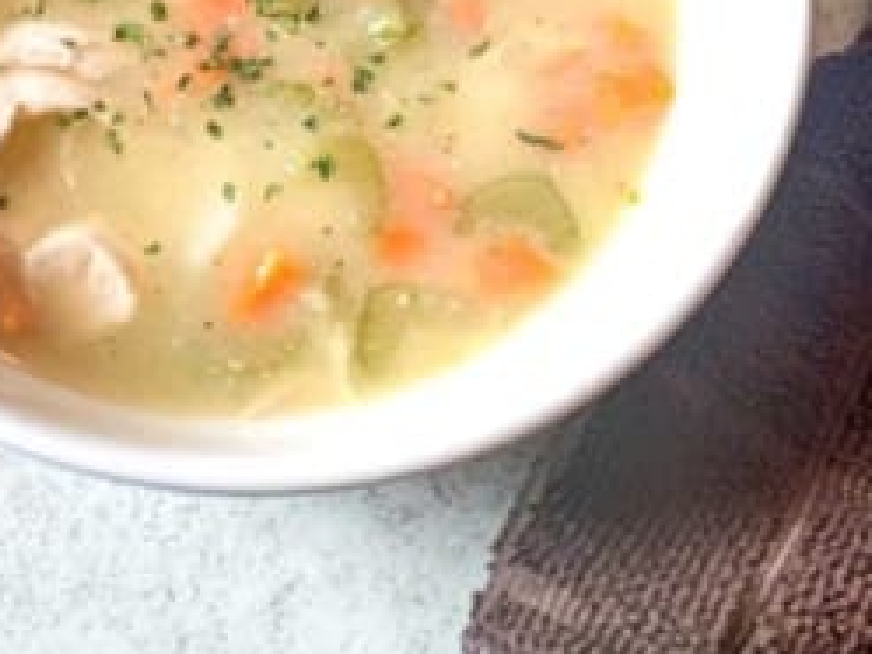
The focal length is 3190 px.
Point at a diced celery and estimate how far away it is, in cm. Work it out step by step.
Pixel: (523, 208)
Edge pixels: (471, 194), (576, 222)
Apparent size = sqrt((576 - 471)^2 + (222 - 194)^2) = 109 px
Actual size: about 1.7 cm
Depth = focal length * actual size / apparent size = 3190 * 1.7 / 109 = 49.8 cm
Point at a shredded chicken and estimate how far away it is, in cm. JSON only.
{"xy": [26, 85], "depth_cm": 49.1}
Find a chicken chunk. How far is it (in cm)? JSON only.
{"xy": [8, 110], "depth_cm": 48.8}
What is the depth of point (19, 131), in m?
0.488
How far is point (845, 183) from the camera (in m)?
0.494
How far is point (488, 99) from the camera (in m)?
0.498
